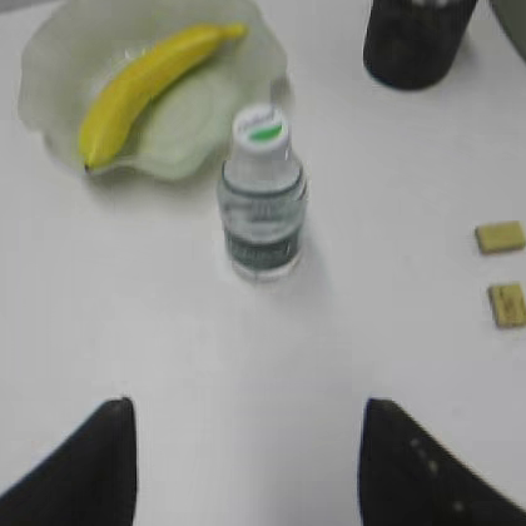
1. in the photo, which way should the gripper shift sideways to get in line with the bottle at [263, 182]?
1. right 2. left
1
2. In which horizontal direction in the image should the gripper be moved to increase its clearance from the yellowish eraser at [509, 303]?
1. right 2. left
2
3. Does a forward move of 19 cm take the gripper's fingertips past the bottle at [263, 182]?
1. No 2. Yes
1
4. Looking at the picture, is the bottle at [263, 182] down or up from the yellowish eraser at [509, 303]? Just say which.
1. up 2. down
1
